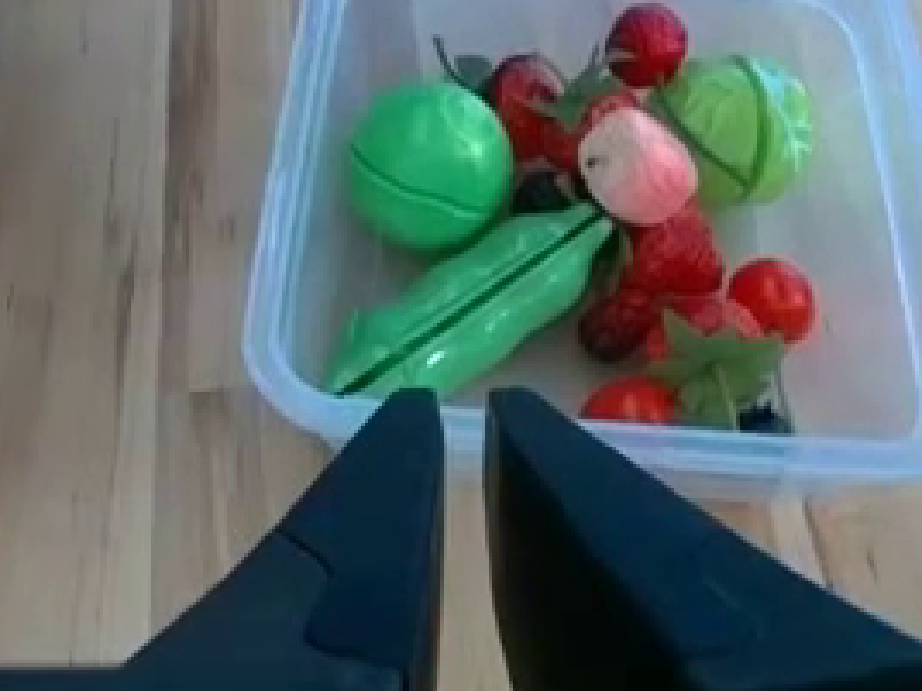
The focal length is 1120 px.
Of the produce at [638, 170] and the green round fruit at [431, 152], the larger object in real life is the green round fruit.
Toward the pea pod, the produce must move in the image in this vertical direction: down.
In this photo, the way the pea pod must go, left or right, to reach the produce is right.
